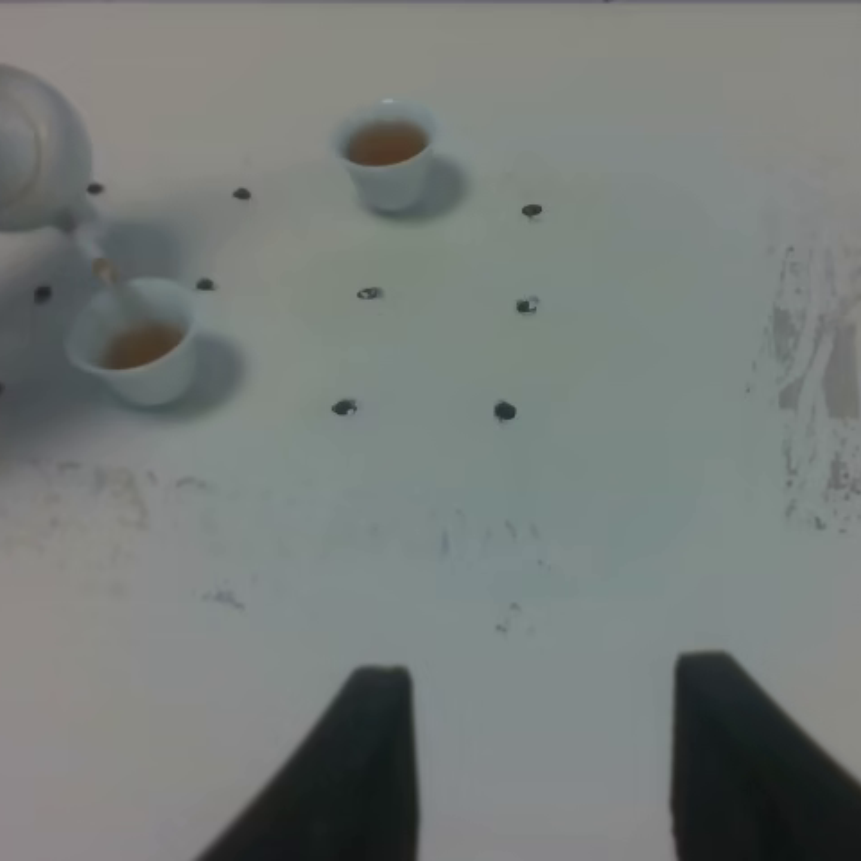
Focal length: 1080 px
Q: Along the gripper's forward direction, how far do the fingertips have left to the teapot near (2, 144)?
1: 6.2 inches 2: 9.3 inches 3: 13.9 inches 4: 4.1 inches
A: 3
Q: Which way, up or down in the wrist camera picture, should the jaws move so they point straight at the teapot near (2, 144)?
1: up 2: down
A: 1
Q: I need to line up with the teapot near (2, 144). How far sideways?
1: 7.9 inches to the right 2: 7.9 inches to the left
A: 2
